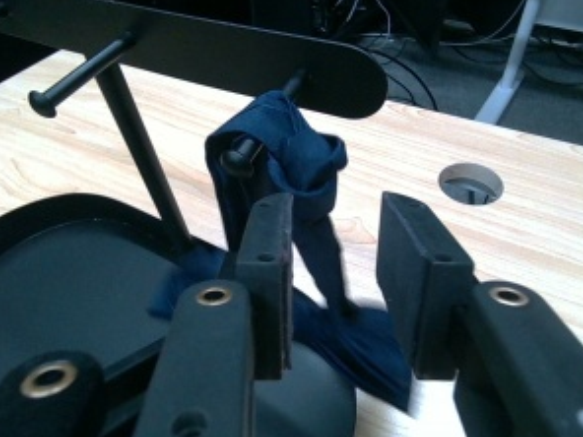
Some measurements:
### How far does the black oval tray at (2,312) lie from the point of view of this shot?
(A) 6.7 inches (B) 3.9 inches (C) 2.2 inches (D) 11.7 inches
D

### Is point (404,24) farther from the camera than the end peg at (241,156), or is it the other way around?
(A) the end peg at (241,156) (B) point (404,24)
B

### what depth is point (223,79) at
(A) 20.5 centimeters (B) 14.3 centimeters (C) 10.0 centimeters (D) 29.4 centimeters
B

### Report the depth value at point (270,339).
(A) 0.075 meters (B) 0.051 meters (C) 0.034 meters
A

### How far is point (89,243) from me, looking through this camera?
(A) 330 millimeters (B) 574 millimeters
A

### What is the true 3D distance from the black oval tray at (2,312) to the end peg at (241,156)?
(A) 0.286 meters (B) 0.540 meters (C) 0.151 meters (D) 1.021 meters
A

